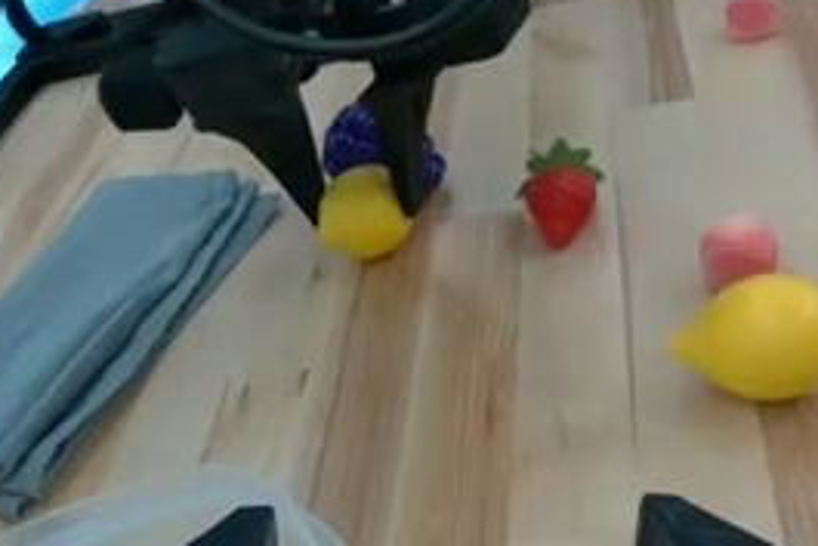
- Hey, can you tell me whether the grey-blue cloth near (84, 319) is closer to the camera or farther from it than the yellow fruit near (776, 331)?
- Farther
- relative to the yellow fruit near (776, 331), is the container near (158, 519) left or right in the picture?
- Left
- Is the red strawberry near (557, 192) thinner than 20 millimetres across?
- No
- Answer up or down. In the frame, which way is the yellow fruit near (776, 331) from the red strawberry near (557, 192)?
- Down
- Which direction, right or left, would a robot push the red strawberry near (557, 192) to get it to the container near (158, 519)?
- Left
- For the grey-blue cloth near (84, 319), the stationary target, which direction must the red strawberry near (557, 192) be moved horizontally in the image?
- Left
